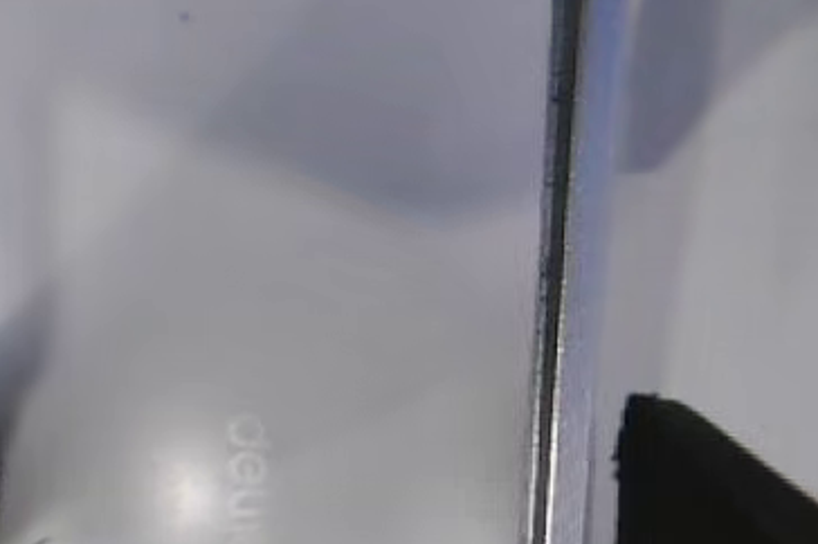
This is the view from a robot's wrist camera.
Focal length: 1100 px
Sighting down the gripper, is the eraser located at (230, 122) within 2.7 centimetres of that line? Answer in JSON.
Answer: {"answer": false}
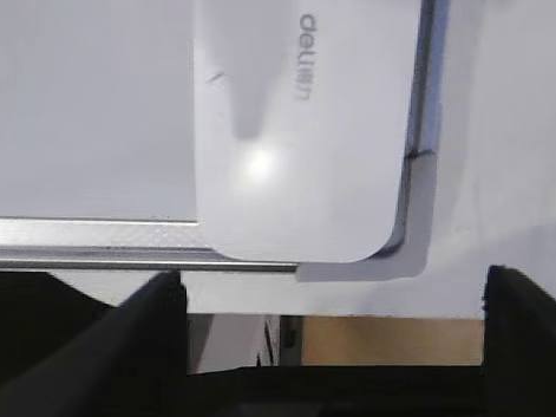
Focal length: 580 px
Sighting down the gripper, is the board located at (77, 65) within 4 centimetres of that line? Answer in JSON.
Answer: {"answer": false}
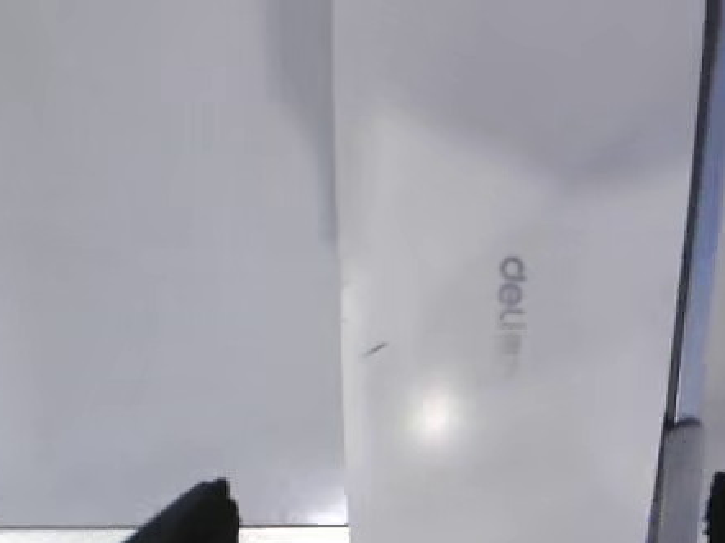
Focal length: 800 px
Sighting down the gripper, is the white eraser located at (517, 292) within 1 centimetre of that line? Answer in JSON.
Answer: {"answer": false}
